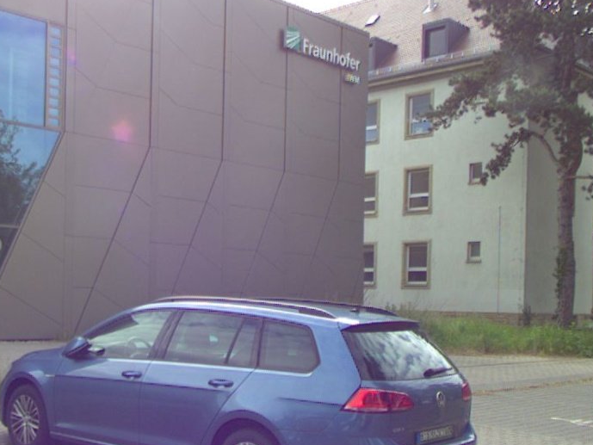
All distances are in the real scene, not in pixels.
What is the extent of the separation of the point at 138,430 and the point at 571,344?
815 inches

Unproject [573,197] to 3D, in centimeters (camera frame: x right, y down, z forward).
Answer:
(1258, -97, 4280)

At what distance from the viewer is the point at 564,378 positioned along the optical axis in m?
17.1

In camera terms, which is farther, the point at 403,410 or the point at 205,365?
the point at 205,365

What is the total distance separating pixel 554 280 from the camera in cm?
4073

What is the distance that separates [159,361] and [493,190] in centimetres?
3505

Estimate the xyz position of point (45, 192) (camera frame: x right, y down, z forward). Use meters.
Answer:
(-5.91, -0.72, 19.63)

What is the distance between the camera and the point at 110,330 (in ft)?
23.5

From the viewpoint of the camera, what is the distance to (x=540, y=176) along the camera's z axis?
3983cm

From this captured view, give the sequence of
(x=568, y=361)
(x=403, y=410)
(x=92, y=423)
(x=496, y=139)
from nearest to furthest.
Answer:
(x=403, y=410), (x=92, y=423), (x=568, y=361), (x=496, y=139)

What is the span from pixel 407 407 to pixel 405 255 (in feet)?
122

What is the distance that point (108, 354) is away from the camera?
272 inches

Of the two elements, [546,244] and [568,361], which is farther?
[546,244]

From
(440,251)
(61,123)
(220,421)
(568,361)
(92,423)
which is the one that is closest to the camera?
(220,421)

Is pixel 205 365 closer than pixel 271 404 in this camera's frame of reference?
No

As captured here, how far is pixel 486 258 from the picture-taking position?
40.6 metres

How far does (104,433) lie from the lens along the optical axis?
266 inches

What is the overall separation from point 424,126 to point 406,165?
1914 mm

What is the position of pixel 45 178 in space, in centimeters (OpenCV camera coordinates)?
(-593, -102, 1969)

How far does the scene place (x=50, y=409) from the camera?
7185 millimetres

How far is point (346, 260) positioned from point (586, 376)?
38.8ft

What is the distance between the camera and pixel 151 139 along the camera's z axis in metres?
22.4

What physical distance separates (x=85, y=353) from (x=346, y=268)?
72.3 ft
